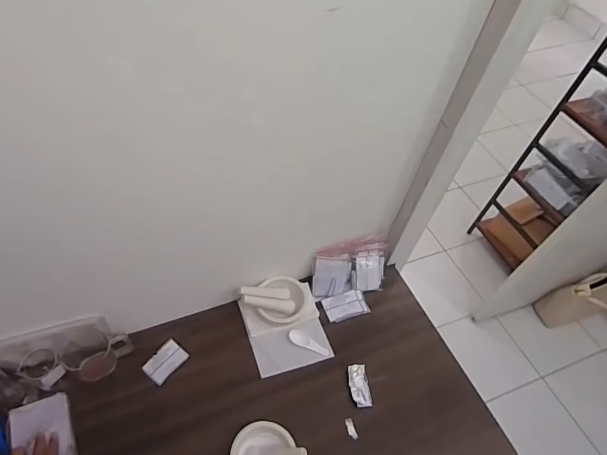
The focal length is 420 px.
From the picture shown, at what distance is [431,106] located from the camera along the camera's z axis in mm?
635

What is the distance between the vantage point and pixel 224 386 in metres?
0.73

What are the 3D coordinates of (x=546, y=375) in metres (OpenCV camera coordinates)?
(0.960, 0.593, 1.715)

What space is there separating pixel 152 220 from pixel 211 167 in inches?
5.42

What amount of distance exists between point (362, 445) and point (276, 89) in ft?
1.96

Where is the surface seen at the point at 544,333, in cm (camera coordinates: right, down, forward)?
(99.9, 44.7, 180.8)

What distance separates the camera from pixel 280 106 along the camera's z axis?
27.33 inches

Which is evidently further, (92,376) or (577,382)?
(577,382)

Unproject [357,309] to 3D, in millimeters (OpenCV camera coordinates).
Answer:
(106, 166, 841)

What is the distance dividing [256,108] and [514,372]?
156.9 centimetres

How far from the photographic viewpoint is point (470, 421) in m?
0.71

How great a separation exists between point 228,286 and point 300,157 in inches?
10.99

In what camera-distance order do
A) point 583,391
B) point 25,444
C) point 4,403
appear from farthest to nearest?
point 583,391
point 4,403
point 25,444

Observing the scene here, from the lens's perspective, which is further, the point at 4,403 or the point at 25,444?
the point at 4,403

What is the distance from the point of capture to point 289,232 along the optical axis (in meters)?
0.80

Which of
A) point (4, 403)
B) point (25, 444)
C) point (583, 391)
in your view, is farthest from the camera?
point (583, 391)

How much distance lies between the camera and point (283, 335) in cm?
78.3

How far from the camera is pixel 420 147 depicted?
2.298 feet

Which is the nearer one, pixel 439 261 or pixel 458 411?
pixel 458 411

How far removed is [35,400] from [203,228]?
41.5 centimetres

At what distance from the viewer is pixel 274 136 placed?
725 millimetres

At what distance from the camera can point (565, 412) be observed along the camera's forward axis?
1.58m

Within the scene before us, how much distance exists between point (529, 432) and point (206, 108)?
1666 millimetres
